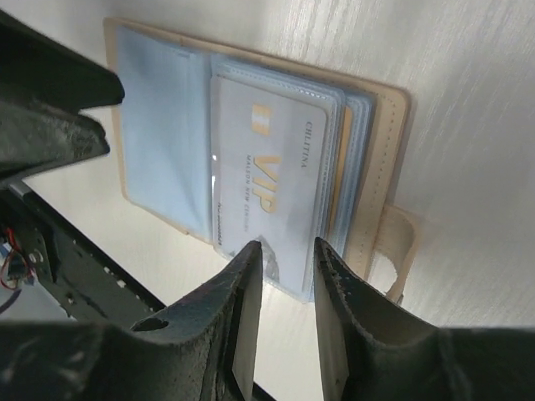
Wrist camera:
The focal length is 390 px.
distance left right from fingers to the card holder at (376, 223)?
right: 1.3 inches
